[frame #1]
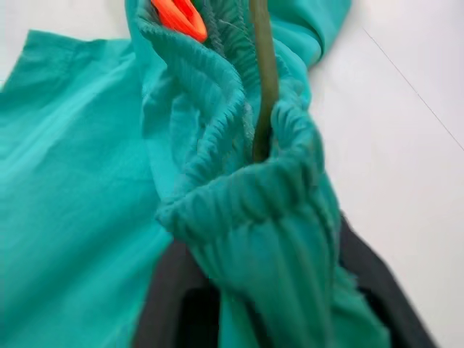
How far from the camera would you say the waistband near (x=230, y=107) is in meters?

0.081 metres.

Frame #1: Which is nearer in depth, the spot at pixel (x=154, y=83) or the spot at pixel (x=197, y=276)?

The spot at pixel (x=197, y=276).

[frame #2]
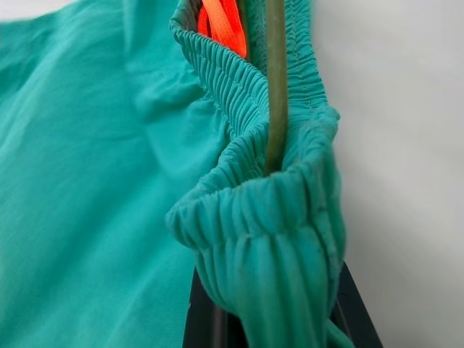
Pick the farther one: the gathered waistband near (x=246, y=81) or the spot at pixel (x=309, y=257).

The gathered waistband near (x=246, y=81).

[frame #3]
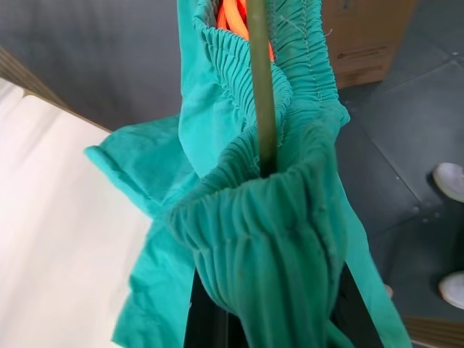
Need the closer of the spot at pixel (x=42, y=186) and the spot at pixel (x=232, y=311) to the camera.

The spot at pixel (x=232, y=311).

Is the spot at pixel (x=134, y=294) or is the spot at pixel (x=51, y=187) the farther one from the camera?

The spot at pixel (x=51, y=187).

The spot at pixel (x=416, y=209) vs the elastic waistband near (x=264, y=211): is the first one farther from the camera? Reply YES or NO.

YES.

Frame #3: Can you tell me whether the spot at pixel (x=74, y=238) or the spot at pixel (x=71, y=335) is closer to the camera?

The spot at pixel (x=71, y=335).

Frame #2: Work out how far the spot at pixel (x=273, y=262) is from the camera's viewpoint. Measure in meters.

0.060 metres.

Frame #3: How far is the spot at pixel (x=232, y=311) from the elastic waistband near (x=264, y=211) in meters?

0.023 metres.

